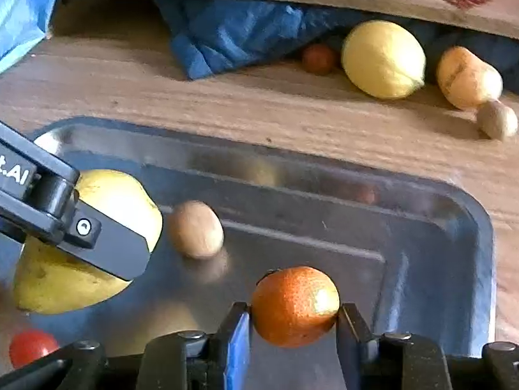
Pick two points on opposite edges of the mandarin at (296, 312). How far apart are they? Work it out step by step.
Real size ≈ 2.3 cm
Opposite edges: (287, 268), (303, 345)
Size in the image = √((303 - 287)² + (345 - 268)²) = 79 px
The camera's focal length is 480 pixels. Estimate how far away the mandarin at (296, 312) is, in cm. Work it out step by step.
Depth = focal length · real size / size in the image = 480 · 2.3 / 79 = 14.0 cm
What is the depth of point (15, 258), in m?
0.241
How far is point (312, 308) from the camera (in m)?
0.133
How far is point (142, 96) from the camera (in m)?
0.351
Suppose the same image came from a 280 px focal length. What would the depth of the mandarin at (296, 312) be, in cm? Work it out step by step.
Depth = focal length · real size / size in the image = 280 · 2.3 / 79 = 8.2 cm
